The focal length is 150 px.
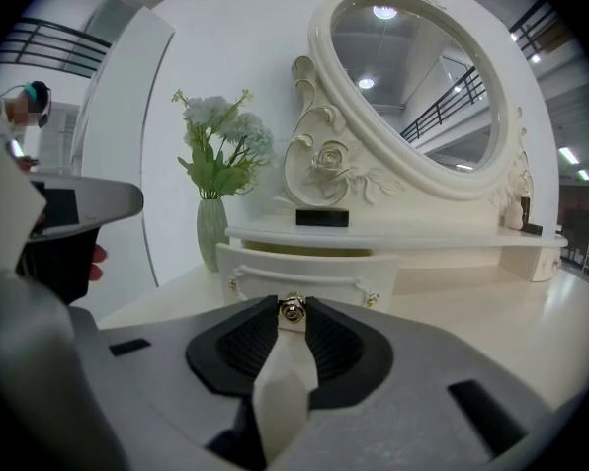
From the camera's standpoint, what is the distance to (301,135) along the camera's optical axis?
0.231 m

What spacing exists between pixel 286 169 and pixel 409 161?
214mm

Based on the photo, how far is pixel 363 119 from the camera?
0.633 feet

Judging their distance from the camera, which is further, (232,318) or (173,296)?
(173,296)

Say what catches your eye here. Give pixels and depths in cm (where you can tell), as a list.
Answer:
- black box [321, 216]: 17.0 cm
- oval carved mirror [418, 86]

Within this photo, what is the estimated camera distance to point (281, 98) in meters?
0.236

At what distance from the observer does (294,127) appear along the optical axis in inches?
9.62

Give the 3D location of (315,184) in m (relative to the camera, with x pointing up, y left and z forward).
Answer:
(0.090, -0.038, 0.252)

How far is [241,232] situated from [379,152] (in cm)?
24.4

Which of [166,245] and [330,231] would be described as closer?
[330,231]

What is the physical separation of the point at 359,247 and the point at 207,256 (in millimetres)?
230

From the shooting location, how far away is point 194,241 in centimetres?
39.0

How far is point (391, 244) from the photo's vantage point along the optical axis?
0.123 metres

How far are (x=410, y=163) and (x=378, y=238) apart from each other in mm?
180

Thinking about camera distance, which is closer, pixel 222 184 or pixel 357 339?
pixel 357 339

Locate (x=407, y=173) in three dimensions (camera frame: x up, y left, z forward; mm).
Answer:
(101, -190, 202)

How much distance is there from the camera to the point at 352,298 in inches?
4.86

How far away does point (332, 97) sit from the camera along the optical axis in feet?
0.641
